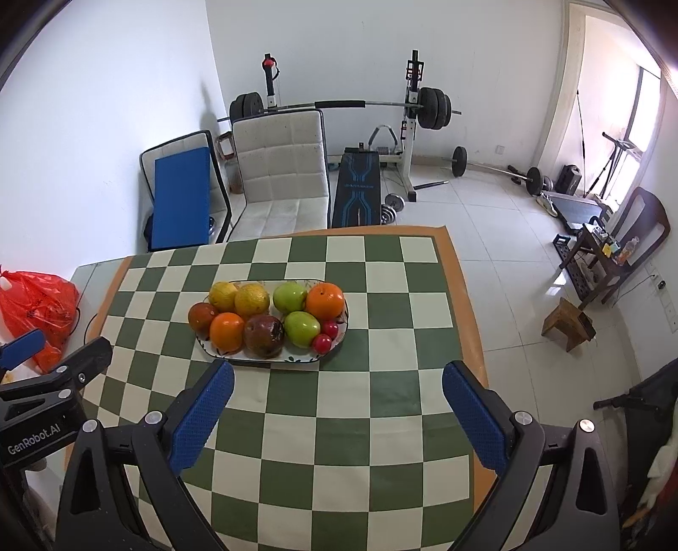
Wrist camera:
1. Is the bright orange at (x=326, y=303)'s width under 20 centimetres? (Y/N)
Y.
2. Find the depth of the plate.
Approx. 40.0 centimetres.
